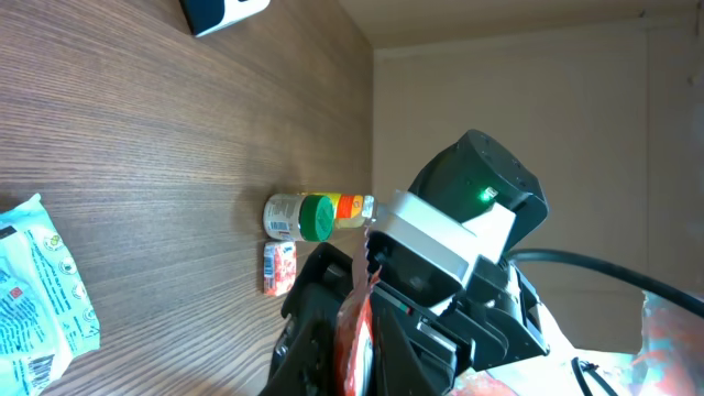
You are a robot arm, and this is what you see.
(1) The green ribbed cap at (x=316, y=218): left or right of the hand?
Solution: left
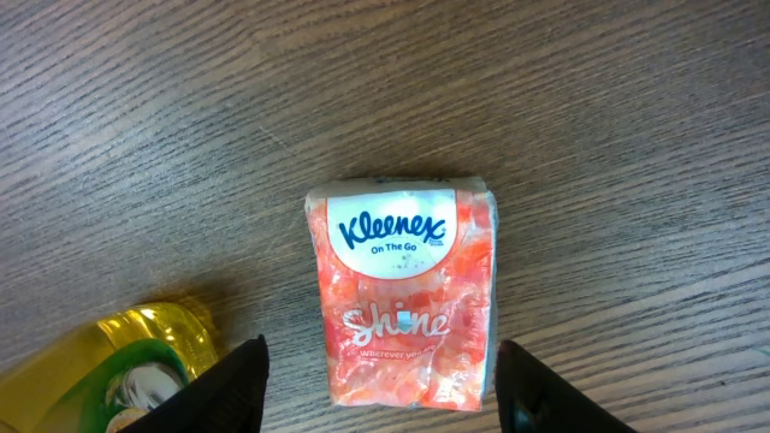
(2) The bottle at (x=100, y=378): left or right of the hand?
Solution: left
